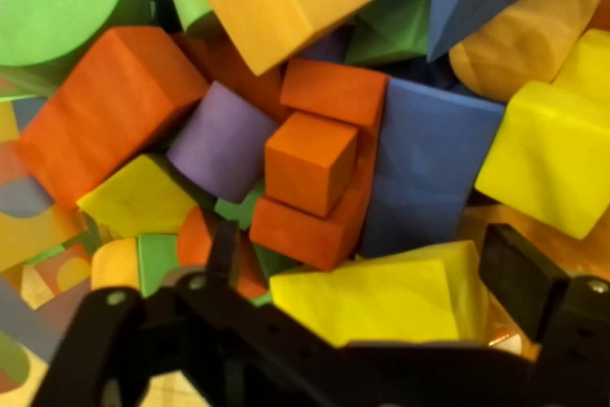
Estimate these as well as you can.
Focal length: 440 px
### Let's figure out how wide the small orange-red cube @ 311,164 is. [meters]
0.033 meters

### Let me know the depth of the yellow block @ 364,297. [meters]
0.159 meters

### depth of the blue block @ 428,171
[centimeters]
15.9 centimeters

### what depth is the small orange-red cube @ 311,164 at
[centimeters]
15.0 centimeters

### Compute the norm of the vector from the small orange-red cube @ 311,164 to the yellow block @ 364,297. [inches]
2.1 inches

